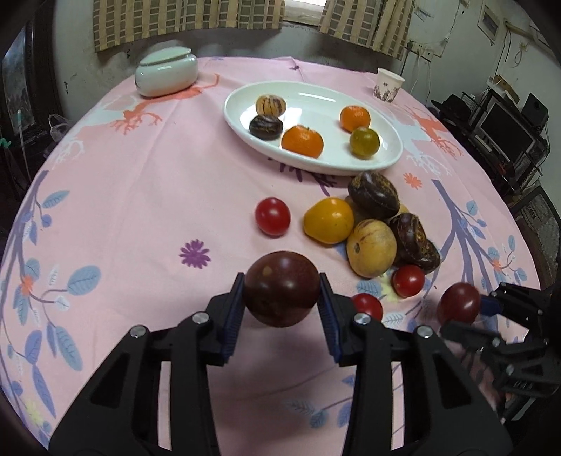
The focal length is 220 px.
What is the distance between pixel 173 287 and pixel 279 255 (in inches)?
3.76

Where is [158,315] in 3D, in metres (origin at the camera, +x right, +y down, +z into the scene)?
(-0.089, 0.068, 0.128)

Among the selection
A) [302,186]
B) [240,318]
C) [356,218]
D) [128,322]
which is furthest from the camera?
[302,186]

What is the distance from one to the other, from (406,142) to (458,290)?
0.312m

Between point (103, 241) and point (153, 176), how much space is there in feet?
0.289

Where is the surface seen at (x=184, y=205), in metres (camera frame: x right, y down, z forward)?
(-0.089, -0.016, 0.187)

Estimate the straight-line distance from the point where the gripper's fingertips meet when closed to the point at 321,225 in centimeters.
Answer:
5.9

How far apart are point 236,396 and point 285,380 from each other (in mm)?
35

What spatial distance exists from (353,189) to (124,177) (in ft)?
0.779

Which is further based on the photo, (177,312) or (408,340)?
(177,312)

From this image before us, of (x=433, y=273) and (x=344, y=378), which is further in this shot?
(x=433, y=273)

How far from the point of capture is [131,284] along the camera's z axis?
13.6cm

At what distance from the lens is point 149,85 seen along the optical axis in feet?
0.949

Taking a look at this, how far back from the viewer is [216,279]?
15.4cm

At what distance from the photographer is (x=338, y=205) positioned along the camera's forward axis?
0.553ft

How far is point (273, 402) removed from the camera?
0.106 meters

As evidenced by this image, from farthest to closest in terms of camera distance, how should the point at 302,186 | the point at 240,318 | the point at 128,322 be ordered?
1. the point at 302,186
2. the point at 128,322
3. the point at 240,318

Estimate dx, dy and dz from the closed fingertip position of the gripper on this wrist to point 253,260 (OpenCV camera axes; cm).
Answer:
(-2.1, -0.5, 3.8)

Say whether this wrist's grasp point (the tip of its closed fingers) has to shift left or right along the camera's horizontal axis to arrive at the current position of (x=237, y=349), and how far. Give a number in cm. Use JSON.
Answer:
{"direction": "left", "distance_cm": 2.9}

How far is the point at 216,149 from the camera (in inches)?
9.33

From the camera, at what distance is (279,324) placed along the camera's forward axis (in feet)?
0.327

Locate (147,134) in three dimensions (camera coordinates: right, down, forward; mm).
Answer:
(-184, -122, 239)

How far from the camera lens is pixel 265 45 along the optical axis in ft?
2.541

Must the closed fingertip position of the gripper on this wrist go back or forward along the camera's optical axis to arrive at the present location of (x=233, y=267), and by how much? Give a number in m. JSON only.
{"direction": "forward", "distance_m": 0.032}

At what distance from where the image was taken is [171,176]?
0.203m

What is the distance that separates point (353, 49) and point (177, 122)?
3.523 ft

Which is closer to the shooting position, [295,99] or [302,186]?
[302,186]
